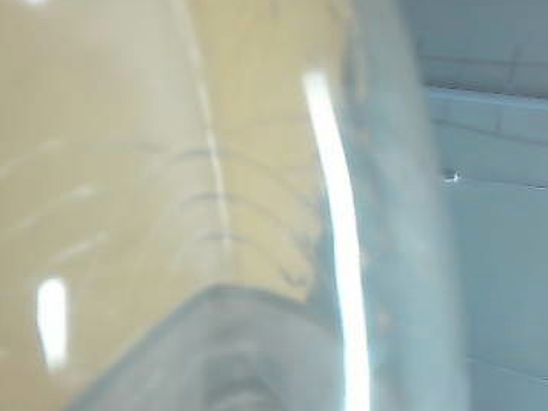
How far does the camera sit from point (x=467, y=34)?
1.64 m
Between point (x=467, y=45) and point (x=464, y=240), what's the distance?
0.46 m
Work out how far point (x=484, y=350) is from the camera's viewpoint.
1.61 m
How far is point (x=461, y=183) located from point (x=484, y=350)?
0.39 m
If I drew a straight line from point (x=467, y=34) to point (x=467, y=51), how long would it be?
0.04 m
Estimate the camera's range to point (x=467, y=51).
1.64 m
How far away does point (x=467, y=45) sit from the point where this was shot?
1.64 m
